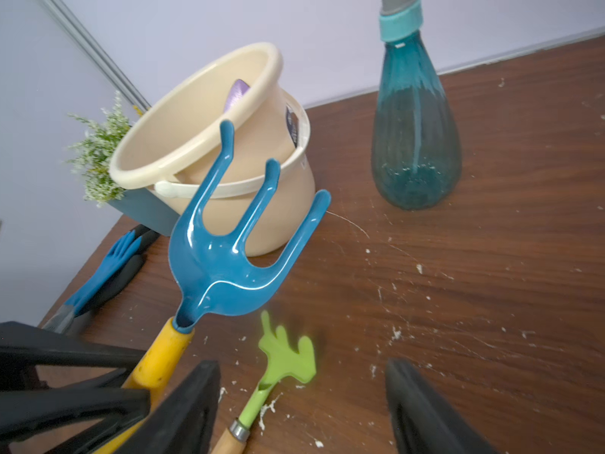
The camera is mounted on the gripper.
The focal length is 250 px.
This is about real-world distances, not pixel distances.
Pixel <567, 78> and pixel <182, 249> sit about 19.7 inches from each other.
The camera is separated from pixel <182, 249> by 6.0 inches.
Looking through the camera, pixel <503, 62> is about 16.3 inches away.
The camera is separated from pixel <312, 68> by 20.6 inches.
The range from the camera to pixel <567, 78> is 13.7 inches.
